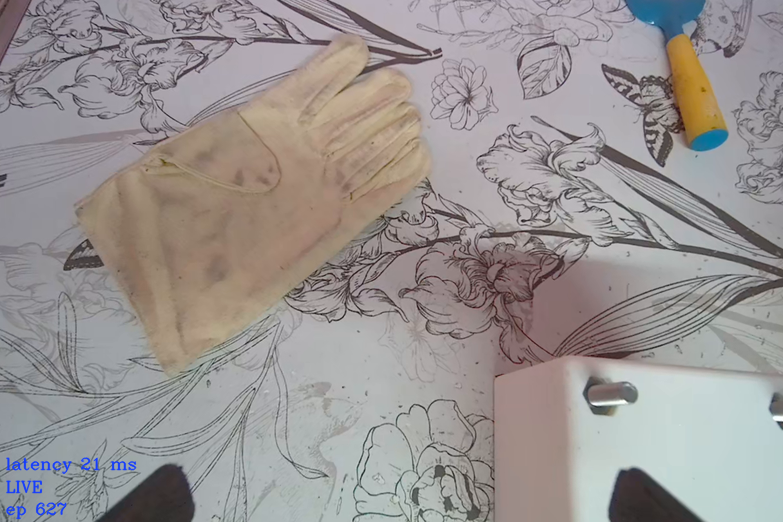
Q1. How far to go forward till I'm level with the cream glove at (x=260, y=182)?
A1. 229 mm.

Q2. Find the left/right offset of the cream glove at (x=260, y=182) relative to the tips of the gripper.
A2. Left by 99 mm.

